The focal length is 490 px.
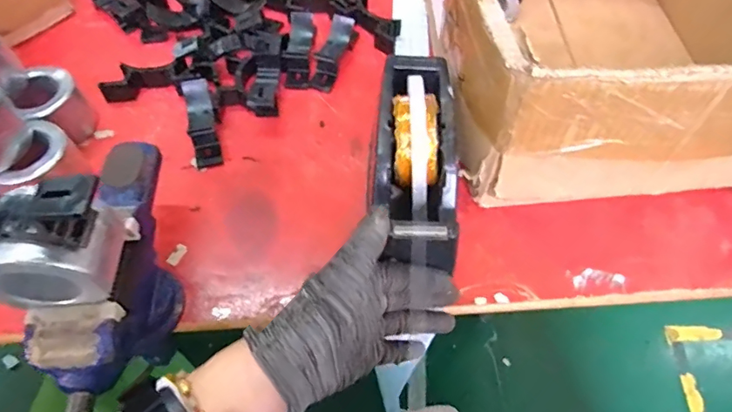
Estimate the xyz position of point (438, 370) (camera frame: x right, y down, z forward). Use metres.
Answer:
(0.179, 0.402, 1.193)

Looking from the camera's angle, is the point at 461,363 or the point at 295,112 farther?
the point at 461,363

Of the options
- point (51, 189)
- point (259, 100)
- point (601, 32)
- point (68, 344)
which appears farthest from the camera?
point (601, 32)

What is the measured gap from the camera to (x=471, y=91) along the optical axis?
41.3cm

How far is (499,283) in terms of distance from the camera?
1.393ft

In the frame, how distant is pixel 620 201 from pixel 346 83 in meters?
0.315

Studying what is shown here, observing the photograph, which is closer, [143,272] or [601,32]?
[143,272]

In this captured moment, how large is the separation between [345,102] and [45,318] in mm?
339

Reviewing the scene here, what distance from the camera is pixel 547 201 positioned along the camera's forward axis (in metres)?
0.453

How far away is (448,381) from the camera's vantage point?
3.847 ft

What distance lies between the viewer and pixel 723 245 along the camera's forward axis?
17.54 inches

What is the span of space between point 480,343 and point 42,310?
101.5cm

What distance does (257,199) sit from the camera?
468 millimetres

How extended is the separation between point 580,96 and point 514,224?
6.40 inches

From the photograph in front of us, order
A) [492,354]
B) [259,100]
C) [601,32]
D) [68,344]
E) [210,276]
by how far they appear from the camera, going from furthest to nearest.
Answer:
[492,354]
[601,32]
[259,100]
[210,276]
[68,344]

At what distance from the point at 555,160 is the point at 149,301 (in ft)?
1.109

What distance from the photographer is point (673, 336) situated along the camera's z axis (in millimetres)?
1164

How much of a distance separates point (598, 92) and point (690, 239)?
0.220 m

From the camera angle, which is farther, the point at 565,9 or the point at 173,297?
the point at 565,9

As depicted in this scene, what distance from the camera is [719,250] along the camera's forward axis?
17.41 inches

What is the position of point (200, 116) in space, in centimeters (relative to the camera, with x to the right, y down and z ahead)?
(-16.5, -9.0, 49.8)

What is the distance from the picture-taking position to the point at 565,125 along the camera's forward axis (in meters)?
0.354

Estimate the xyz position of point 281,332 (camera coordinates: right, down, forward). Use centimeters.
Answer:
(-5.0, 7.4, 29.1)
